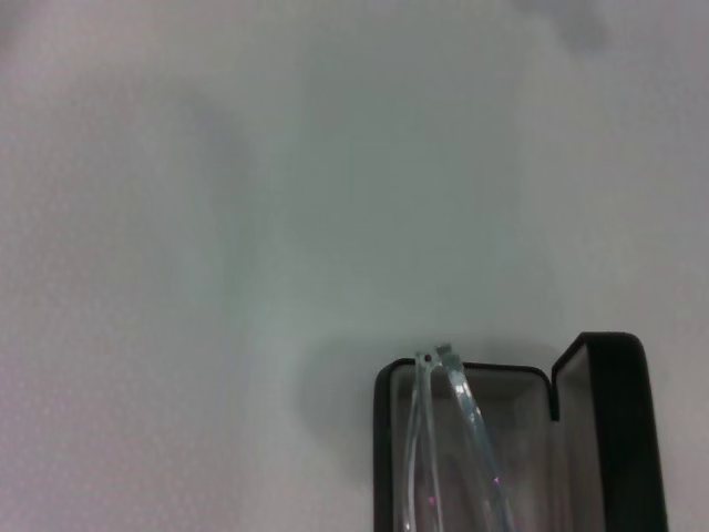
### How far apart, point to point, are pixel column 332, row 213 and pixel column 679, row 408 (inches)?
Between pixel column 332, row 213 and pixel column 679, row 408, the distance is 5.9in.

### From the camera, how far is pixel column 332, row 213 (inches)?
The distance from the camera to pixel column 332, row 213 comes out to 10.1in.

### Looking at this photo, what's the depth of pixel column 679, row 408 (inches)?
The range from the camera to pixel column 679, row 408 is 10.0in.

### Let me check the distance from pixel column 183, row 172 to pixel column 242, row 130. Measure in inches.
The real-world distance between pixel column 183, row 172 and pixel column 242, row 130 is approximately 1.1in.

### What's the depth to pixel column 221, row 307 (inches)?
The photo places pixel column 221, row 307 at a depth of 9.5in.

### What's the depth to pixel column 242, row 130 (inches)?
Looking through the camera, pixel column 242, row 130 is about 10.3in away.

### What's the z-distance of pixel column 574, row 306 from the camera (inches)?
The camera sees pixel column 574, row 306 at a depth of 10.2in.

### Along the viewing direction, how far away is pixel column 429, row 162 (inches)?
From where the picture was taken, pixel column 429, row 162 is about 10.6in away.

